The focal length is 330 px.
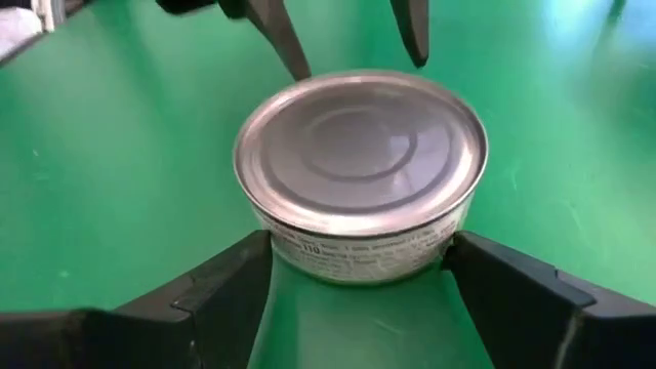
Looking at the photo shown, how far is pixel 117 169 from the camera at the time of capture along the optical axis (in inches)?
6.64

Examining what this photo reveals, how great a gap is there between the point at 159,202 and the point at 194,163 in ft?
0.087

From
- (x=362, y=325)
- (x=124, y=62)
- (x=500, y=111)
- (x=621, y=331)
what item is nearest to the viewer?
(x=621, y=331)

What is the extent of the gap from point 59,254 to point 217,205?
6.5 cm

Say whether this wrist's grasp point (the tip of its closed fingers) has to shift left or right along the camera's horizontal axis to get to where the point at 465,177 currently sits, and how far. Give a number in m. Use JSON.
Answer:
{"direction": "right", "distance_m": 0.028}

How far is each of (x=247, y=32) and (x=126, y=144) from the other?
153mm

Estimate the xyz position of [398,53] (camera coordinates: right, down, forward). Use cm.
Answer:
(4.5, -9.0, 22.6)

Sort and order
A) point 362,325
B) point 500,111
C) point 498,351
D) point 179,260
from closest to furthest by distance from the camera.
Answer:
1. point 498,351
2. point 362,325
3. point 179,260
4. point 500,111

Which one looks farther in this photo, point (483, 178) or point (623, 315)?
point (483, 178)

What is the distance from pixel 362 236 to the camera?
8.8cm

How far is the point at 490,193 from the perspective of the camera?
0.132 metres

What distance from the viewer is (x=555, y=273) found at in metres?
0.072

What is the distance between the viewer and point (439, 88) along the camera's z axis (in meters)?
0.123

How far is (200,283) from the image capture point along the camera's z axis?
69mm

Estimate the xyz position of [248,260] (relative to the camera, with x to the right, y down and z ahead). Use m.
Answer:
(-0.021, 0.019, 0.083)

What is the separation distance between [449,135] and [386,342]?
6.7 centimetres

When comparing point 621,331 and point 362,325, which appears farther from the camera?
point 362,325

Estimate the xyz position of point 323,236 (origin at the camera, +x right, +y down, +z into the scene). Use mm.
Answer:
(-3, 14, 90)

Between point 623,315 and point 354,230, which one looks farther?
point 354,230

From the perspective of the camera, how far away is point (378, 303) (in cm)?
10.6

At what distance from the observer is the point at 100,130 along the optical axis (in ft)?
0.646

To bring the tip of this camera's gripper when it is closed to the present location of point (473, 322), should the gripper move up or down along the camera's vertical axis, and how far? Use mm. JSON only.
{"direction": "down", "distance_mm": 23}

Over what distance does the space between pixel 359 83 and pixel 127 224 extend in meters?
0.114

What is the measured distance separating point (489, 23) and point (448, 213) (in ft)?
0.722

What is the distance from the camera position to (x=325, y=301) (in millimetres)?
108

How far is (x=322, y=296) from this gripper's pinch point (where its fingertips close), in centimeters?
2.3

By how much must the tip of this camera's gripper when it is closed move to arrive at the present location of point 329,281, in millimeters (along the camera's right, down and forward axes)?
(-12, 14, 1)
